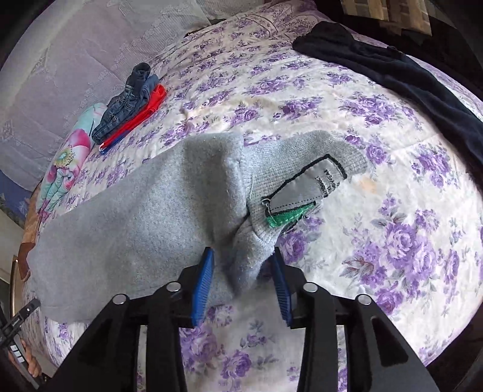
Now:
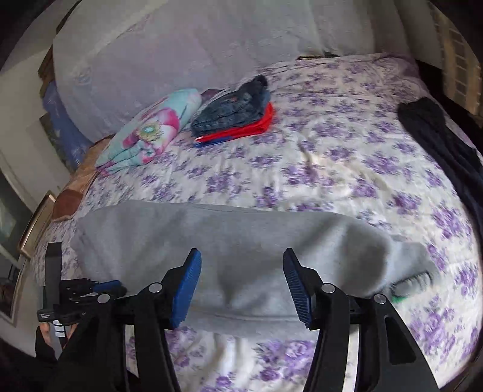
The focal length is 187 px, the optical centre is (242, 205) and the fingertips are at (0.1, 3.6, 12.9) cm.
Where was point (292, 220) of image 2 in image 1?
[139, 172]
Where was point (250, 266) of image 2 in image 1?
[117, 236]
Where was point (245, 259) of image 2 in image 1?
[111, 231]
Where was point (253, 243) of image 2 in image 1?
[112, 211]
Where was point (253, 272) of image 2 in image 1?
[116, 241]
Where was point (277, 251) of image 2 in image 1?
[126, 208]
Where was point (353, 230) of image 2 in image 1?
[189, 150]
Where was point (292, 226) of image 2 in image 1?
[139, 177]
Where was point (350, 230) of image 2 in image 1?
[187, 151]
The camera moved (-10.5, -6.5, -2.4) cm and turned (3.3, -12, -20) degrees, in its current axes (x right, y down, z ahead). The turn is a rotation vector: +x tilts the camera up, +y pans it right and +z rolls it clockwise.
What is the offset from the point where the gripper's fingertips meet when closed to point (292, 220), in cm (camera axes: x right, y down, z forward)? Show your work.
Same point in image 1: (139, 172)
Lens distortion: too large to triangulate
Depth by eye: about 20.5 cm
Right of the camera = (x - centre x) * depth / focal length = (292 - 242) * 20.5 / 187 = 5.5 cm
Down from the camera = (y - centre y) * depth / focal length = (220 - 205) * 20.5 / 187 = 1.6 cm
Offset = (right, down, depth) - fingertips = (5.5, 1.6, 20.5) - (0.1, 3.6, 12.9) = (5.4, -2.0, 7.6) cm
Between the fingers? no
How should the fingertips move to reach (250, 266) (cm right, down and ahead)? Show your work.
Same point in image 1: (117, 236)
Lens distortion: too large to triangulate
Depth by eye: about 19.9 cm
Right of the camera: about 0.9 cm
Down from the camera: about 6.7 cm
Offset = (right, down, depth) - fingertips = (0.9, 6.7, 19.9) - (0.1, 3.6, 12.9) = (0.8, 3.1, 7.0) cm
Between the fingers? no
